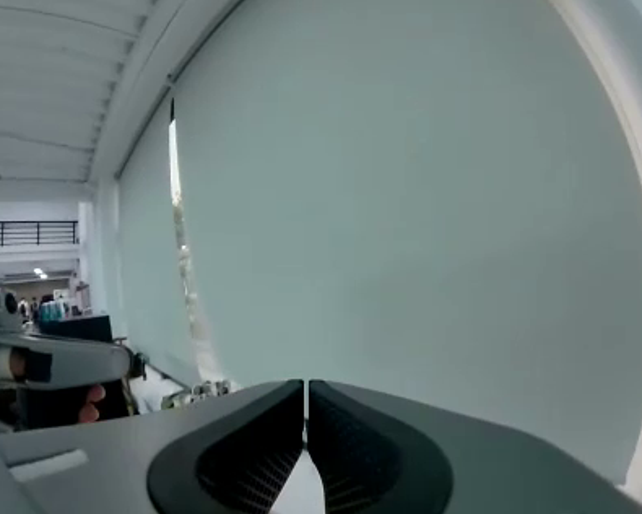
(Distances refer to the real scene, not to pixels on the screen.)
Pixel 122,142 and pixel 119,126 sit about 25.0 cm from each other.
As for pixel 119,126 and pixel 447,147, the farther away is pixel 119,126.
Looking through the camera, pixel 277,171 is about 78.9 cm away.
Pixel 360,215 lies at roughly 61.5 cm from the camera.
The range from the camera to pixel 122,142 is 191.3 cm.
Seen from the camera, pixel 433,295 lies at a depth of 51.3 cm.
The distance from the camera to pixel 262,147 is 82.6 cm.
